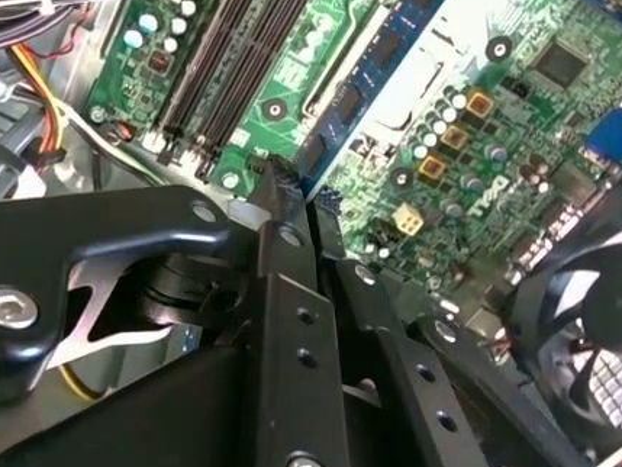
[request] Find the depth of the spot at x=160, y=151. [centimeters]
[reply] Around 26.8 cm.
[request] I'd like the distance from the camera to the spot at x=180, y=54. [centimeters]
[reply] Around 25.4 cm.
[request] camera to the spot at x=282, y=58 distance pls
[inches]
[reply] Around 10.4 in.
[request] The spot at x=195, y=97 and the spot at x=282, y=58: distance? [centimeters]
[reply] Around 4.4 cm.
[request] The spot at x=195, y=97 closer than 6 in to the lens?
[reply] No.
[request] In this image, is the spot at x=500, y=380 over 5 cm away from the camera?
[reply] Yes.
